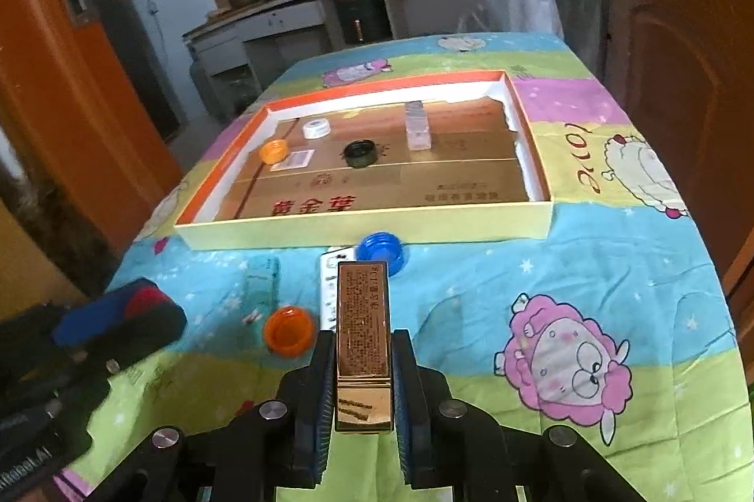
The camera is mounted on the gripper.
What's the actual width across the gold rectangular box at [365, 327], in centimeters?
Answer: 1.8 cm
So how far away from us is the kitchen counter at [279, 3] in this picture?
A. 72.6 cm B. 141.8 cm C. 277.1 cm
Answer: B
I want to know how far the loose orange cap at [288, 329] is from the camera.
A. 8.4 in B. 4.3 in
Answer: A
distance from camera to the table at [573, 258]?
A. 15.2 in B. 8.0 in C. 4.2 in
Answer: B
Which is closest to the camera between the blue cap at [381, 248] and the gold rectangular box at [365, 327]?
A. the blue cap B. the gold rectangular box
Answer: B
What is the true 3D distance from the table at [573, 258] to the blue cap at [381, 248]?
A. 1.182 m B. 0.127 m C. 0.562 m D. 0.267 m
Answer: B
